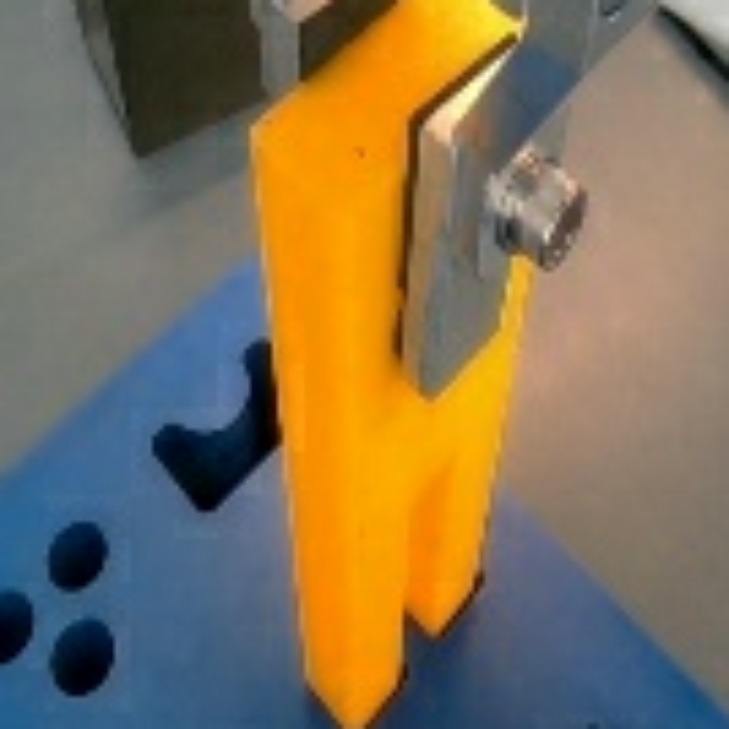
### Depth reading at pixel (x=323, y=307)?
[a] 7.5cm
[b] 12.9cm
[b]

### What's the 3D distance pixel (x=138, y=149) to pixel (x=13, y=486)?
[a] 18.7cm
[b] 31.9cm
[a]

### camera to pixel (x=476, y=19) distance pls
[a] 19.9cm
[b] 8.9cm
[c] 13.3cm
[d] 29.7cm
[c]

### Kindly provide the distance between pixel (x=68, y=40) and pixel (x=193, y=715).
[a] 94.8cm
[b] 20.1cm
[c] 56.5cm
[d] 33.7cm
[d]

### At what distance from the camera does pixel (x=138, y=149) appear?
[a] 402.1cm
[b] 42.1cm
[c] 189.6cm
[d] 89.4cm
[b]

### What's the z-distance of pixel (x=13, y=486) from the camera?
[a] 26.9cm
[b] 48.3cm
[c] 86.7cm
[a]

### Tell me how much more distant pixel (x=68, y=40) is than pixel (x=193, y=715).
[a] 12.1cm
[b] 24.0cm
[b]

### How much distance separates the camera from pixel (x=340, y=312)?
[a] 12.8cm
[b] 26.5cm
[a]

